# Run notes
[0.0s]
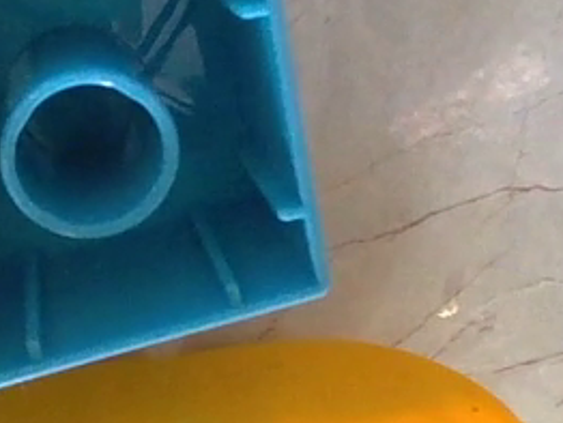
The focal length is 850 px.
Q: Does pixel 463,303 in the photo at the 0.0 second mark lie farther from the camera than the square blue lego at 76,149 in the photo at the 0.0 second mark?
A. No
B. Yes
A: B. Yes
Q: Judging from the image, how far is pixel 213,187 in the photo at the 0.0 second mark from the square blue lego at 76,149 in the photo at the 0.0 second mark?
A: 14 mm
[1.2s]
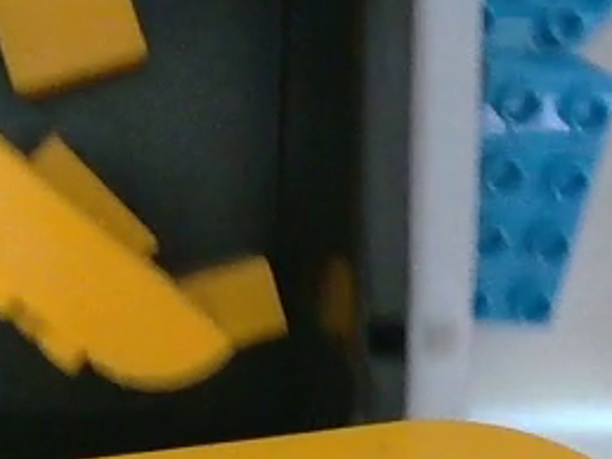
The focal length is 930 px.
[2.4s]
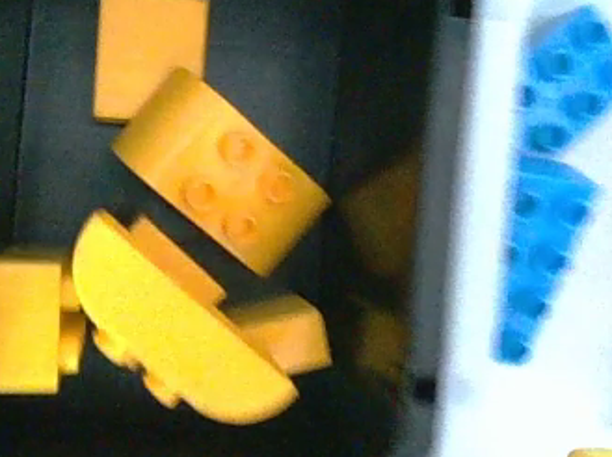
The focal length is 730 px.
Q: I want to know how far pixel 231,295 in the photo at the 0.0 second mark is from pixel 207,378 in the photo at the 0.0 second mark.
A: 24 mm
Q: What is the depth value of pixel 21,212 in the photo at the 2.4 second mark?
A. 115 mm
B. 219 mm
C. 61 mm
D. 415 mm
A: B. 219 mm
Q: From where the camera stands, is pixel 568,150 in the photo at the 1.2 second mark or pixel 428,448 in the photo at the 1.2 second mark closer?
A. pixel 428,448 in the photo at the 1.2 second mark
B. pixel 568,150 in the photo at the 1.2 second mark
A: A. pixel 428,448 in the photo at the 1.2 second mark
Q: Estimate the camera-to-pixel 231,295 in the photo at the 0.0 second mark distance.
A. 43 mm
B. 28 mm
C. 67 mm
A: C. 67 mm
